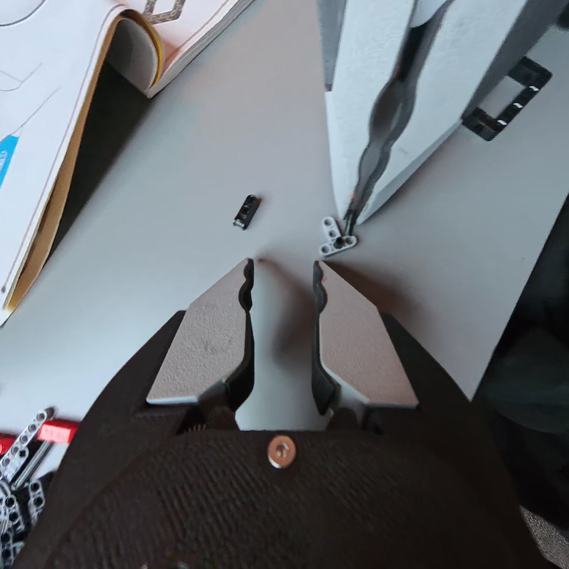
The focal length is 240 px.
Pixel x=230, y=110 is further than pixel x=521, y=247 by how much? 0.028 metres.
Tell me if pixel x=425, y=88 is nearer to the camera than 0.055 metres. No.
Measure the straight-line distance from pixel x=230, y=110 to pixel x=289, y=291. 0.140 metres.
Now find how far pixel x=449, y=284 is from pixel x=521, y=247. 0.050 metres.
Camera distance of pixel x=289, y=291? 0.154 metres.
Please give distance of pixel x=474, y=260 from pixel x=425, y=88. 0.102 metres.
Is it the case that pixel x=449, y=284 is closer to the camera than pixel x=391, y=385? No.
